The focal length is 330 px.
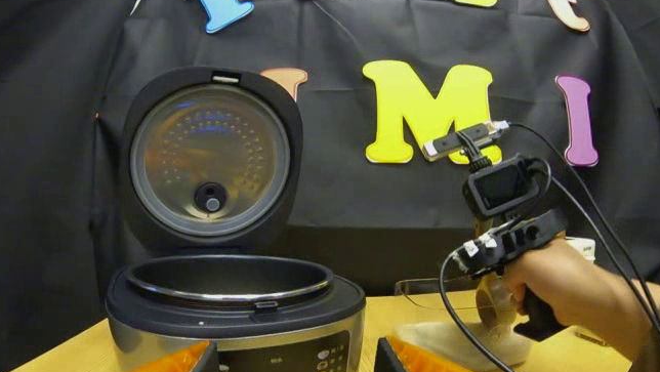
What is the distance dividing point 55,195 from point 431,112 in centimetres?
92.8

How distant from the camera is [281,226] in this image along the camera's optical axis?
40.6 cm

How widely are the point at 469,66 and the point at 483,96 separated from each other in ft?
0.328

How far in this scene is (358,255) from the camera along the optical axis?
2.264 feet

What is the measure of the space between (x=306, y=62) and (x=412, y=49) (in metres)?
0.271

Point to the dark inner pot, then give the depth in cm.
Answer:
(231, 280), 33.4 cm

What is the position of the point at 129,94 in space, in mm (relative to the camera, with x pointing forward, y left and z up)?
(725, 530, 292)

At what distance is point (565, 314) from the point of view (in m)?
0.196

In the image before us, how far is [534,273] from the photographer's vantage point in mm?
226

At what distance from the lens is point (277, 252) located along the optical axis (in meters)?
0.683

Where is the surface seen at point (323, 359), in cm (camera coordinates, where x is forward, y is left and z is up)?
(18.6, 0.2, -12.9)

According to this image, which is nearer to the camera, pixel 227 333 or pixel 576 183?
pixel 227 333

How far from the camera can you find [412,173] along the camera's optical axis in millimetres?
709

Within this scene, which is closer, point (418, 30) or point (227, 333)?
point (227, 333)

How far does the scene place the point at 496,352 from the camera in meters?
0.294

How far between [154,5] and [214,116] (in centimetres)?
87.5

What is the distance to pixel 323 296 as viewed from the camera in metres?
0.234

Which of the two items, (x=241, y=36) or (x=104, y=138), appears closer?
(x=104, y=138)
